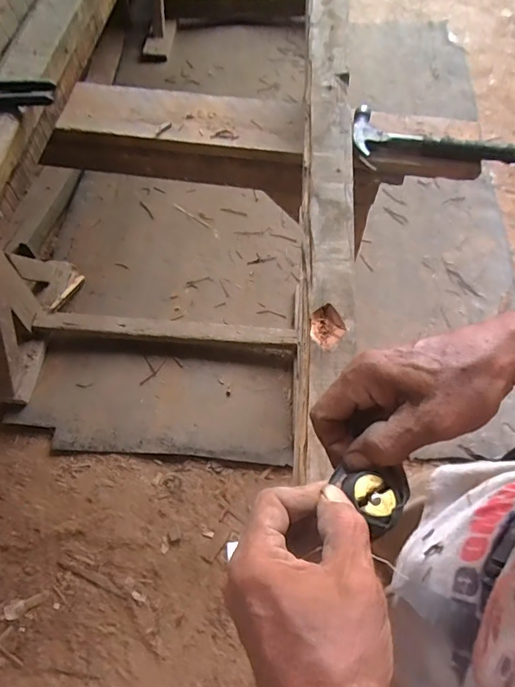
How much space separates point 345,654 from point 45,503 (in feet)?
3.694

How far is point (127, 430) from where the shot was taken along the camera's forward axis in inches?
47.37

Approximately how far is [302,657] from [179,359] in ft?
3.708

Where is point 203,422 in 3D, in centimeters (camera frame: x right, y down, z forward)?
(-14.5, 21.3, 123.8)

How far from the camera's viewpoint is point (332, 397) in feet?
0.966

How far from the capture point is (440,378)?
0.268 metres

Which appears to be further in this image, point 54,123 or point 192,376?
point 192,376

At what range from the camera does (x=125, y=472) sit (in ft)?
3.873

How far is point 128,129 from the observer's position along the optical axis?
68.5cm

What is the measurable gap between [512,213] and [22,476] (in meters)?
1.757

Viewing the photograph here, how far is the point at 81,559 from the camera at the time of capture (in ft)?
3.606

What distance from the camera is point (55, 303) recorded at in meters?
1.334

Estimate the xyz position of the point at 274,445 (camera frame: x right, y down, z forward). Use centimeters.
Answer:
(4.5, 27.2, 122.3)

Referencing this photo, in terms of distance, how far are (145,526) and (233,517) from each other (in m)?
0.219

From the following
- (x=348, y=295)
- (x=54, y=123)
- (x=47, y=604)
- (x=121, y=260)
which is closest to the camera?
(x=348, y=295)

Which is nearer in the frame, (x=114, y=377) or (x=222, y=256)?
(x=114, y=377)

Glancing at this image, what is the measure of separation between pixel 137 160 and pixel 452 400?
651mm

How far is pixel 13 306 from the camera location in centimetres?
117.3

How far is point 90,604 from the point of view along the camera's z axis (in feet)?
3.498

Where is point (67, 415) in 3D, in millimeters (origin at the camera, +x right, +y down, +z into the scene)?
(-504, 191, 1213)

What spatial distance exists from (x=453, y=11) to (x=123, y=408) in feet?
7.412

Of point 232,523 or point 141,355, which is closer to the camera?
point 232,523

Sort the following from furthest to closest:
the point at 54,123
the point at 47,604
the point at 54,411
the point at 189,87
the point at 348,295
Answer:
the point at 189,87 > the point at 54,411 > the point at 47,604 > the point at 54,123 > the point at 348,295
